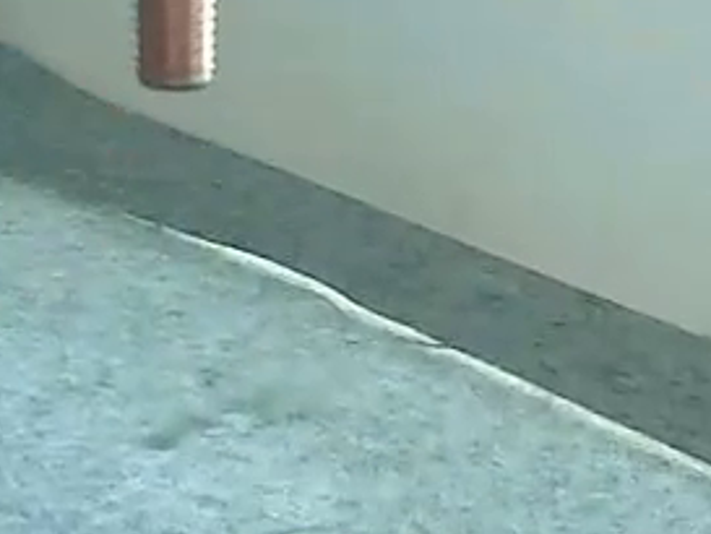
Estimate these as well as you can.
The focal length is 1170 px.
Next: pixel column 350, row 386 or pixel column 352, row 14, which is closer to the camera?

Pixel column 350, row 386, I think.

Please determine how far apart pixel column 352, row 14 and pixel column 9, row 321 are.

23.4 centimetres

Is pixel column 662, row 248 more than 100 centimetres from where the picture was taken?

No

Quick one: depth of pixel column 220, row 522?

About 34.7 centimetres from the camera.

Can you tell how far pixel column 597, row 444 is from the camera?

41.4 centimetres from the camera.

depth from camera for pixel column 9, row 321

Its depth is about 45.1 centimetres.

